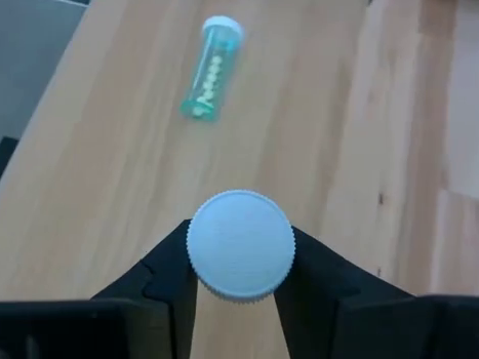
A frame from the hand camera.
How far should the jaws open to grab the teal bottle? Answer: about 2.3cm
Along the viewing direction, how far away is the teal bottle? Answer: about 21.5cm
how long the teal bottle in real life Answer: about 6.7cm
